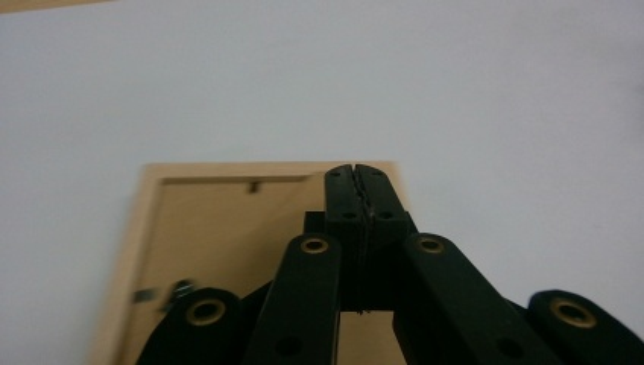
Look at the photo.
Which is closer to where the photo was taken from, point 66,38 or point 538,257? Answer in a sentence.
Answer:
From the camera's viewpoint, the closer of point 66,38 and point 538,257 is point 538,257.
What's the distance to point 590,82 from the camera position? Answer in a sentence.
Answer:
The distance between the lens and point 590,82 is 11.1 inches.
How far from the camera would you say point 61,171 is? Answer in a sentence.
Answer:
From the lens, point 61,171 is about 7.1 inches away.
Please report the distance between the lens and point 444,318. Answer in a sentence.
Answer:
The range from the camera to point 444,318 is 2.1 inches.
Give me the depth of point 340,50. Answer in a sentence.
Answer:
The distance between the lens and point 340,50 is 10.9 inches.
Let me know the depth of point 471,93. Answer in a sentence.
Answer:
The distance between the lens and point 471,93 is 10.1 inches.
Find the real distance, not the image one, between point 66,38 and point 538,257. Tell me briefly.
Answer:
Straight-line distance, point 66,38 to point 538,257: 14.0 inches.
